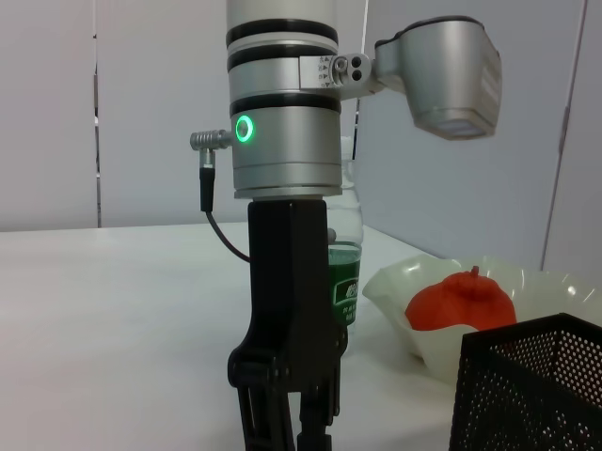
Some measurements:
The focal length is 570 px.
distance from camera to the spot at pixel (69, 202)? Report lengths in centimetres. Number only.
81.8
Compute the depth of the spot at pixel (97, 117) in camera coordinates. Report lengths in centimetres. Number only.
80.5
How far away from the viewer does the spot at pixel (269, 92) sit? Report lengths in centimetres. Number only.
24.6
Tell me how far it is between the spot at pixel (56, 203) and the spot at pixel (381, 228). Report lengths in centimetres. Number only.
48.1
Say the depth of the spot at pixel (281, 191). Report lengths in centimetres. Number only.
24.8
